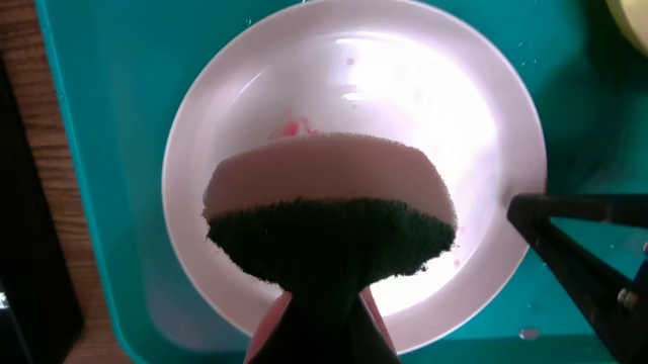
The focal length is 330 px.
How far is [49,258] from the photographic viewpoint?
0.176m

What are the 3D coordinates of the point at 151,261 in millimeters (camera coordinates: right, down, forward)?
(-100, 45, 189)

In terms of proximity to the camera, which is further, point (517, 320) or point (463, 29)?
point (517, 320)

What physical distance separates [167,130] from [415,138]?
128 millimetres

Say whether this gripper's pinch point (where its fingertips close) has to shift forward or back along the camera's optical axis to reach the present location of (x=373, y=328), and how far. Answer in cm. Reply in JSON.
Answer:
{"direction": "back", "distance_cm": 2.9}

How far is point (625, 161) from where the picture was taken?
0.599 feet

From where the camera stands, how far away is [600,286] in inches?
5.48

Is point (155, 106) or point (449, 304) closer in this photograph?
point (155, 106)

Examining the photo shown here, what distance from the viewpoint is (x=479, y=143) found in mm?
175

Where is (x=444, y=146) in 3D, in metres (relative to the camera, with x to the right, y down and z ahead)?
(0.064, -0.020, 0.175)

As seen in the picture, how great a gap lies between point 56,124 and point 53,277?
83 millimetres

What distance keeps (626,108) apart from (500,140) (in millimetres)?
69

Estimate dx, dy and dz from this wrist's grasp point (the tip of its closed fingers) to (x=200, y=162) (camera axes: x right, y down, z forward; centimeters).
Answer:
(-6.3, -4.4, 7.5)

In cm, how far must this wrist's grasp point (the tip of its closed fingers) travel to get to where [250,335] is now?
13.1

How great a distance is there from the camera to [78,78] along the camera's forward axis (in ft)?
0.495

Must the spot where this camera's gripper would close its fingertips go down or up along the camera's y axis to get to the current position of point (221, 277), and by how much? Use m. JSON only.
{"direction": "down", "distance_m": 0.022}

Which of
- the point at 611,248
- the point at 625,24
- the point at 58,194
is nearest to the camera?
the point at 625,24

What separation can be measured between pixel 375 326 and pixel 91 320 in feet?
0.683

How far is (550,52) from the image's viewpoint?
164mm

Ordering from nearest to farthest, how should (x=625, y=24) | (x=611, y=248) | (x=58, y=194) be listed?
(x=625, y=24), (x=58, y=194), (x=611, y=248)

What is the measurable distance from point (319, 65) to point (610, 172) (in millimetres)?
173

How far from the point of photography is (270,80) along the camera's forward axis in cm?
16.1

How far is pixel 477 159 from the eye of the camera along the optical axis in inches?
7.01

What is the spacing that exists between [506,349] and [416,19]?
21.0 centimetres

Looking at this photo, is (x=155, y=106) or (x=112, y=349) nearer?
(x=155, y=106)

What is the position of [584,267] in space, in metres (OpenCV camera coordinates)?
(0.117, 0.038, 0.147)

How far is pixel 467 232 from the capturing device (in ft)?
0.625
